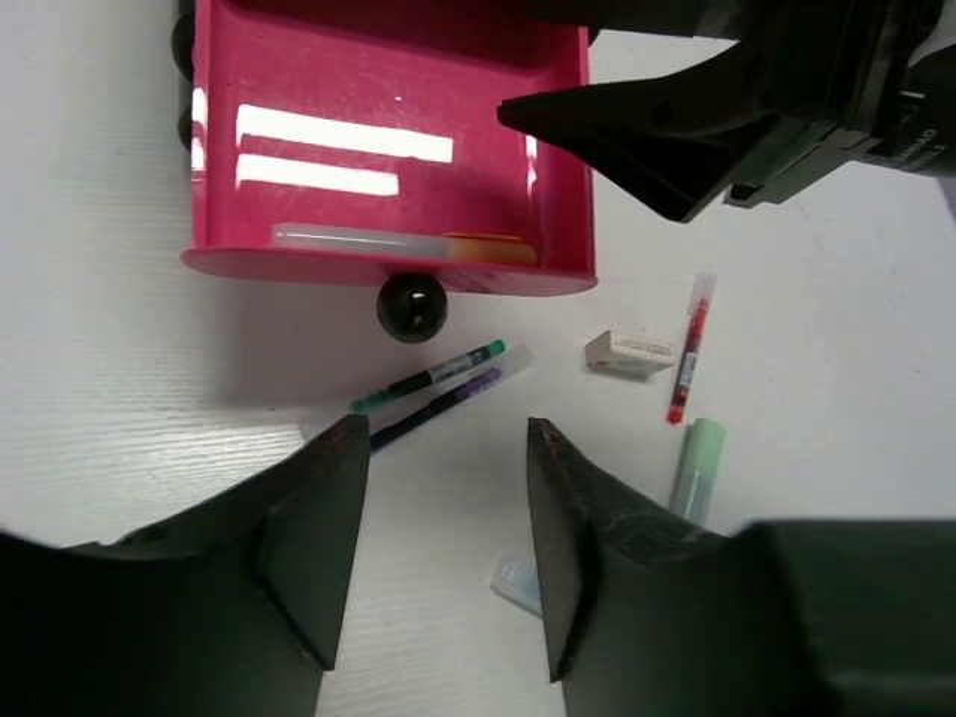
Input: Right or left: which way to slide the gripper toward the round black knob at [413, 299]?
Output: left
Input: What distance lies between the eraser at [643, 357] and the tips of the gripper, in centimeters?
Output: 28.5 cm
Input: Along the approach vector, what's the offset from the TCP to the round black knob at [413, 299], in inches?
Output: 3.6 in
